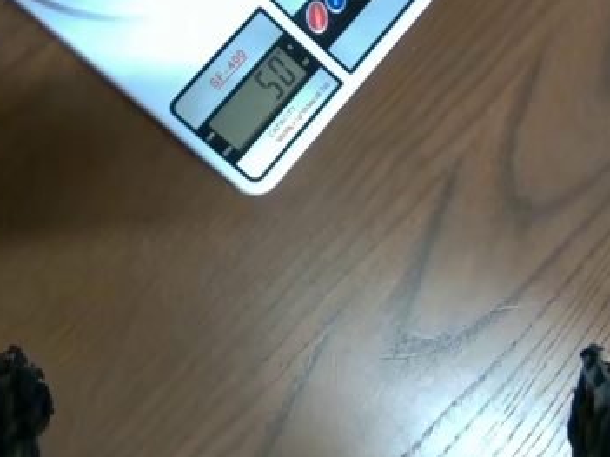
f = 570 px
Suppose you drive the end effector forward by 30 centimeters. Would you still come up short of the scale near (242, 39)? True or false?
False.
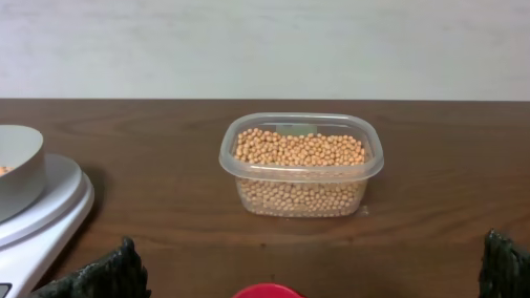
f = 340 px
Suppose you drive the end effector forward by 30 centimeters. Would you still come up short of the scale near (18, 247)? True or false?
False.
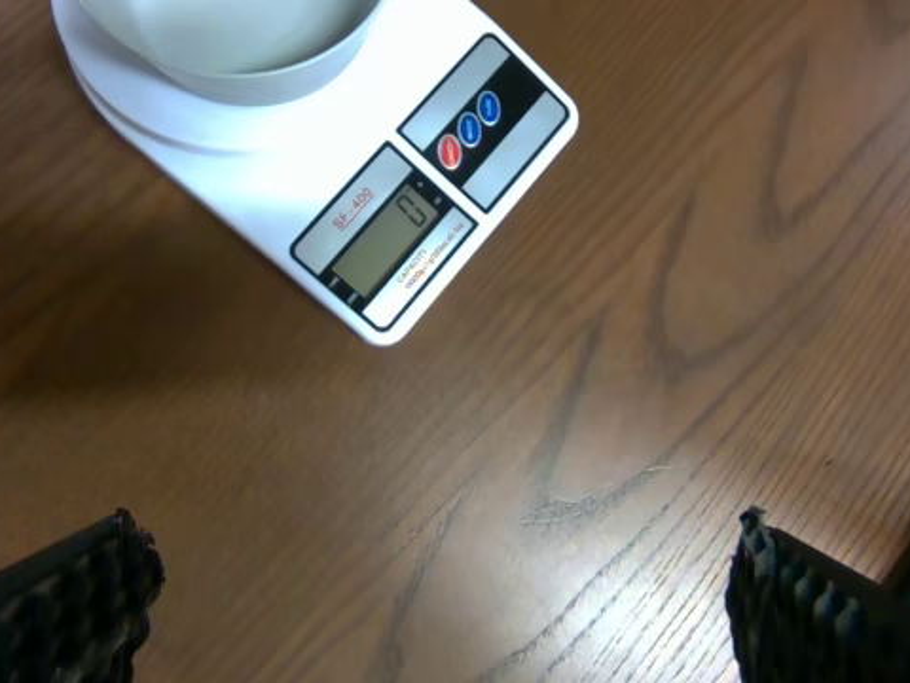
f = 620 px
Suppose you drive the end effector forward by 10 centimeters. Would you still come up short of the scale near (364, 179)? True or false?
True.
